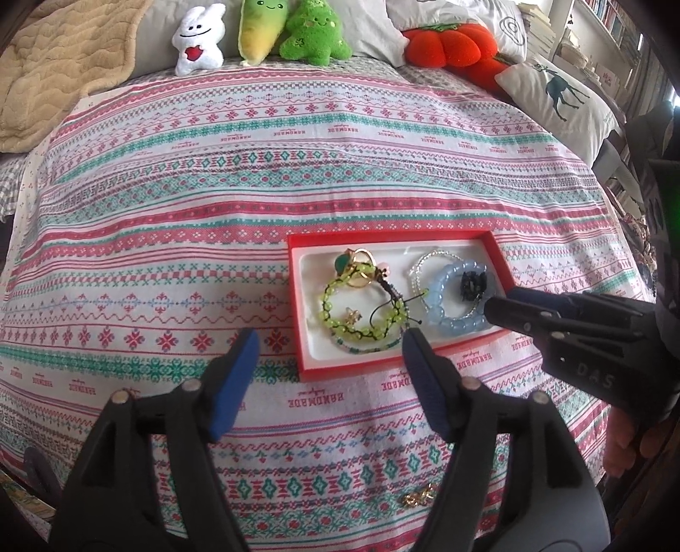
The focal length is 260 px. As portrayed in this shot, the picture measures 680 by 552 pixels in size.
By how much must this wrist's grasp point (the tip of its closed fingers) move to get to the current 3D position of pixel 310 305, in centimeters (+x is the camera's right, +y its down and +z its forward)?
(-1.2, -1.1, 3.8)

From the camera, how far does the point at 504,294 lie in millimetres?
186

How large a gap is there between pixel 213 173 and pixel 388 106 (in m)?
0.28

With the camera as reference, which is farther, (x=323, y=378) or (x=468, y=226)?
(x=468, y=226)

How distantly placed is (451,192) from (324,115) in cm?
19.8

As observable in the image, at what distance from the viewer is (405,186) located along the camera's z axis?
0.882ft

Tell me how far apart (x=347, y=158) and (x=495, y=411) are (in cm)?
27.5

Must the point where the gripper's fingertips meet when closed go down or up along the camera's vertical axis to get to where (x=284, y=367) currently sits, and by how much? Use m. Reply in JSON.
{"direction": "down", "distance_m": 0.038}

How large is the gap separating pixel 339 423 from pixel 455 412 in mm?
126

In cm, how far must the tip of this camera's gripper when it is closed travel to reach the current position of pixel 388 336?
5.3

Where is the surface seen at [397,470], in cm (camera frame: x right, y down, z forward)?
(5.0, 15.0, 14.5)

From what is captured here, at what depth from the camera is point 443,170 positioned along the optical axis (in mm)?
321

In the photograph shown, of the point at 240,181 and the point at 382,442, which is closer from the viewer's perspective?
the point at 382,442

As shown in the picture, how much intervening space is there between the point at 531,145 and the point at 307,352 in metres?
0.53

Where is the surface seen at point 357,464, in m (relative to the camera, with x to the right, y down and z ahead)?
(0.020, 0.142, 0.148)

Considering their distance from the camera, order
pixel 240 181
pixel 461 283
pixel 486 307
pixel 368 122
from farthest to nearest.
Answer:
pixel 368 122 → pixel 240 181 → pixel 461 283 → pixel 486 307

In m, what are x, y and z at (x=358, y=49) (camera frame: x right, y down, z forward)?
(0.076, -0.580, 0.512)

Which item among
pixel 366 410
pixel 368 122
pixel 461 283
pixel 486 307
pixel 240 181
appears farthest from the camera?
pixel 368 122

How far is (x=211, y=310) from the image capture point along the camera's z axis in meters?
0.19

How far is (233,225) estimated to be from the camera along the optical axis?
8.83 inches

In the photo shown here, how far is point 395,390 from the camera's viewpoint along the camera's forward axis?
0.18 meters

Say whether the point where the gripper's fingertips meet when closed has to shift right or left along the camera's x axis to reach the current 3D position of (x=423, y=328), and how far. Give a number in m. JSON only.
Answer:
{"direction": "right", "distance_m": 0.066}

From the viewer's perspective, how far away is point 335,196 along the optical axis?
0.846 feet

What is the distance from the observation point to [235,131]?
11.78 inches

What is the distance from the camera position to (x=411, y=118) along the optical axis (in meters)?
0.35

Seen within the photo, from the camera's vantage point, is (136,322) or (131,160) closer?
(136,322)

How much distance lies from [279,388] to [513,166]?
1.584ft
